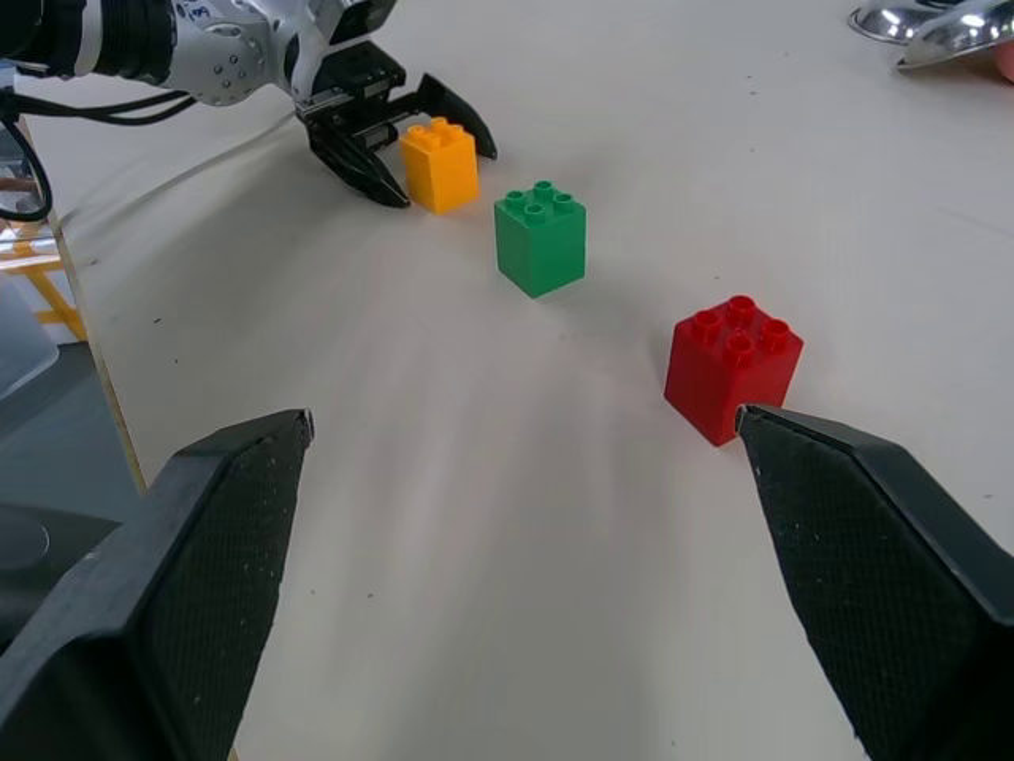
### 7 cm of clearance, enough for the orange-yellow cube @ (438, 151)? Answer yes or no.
yes

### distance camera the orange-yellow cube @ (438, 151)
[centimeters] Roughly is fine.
34

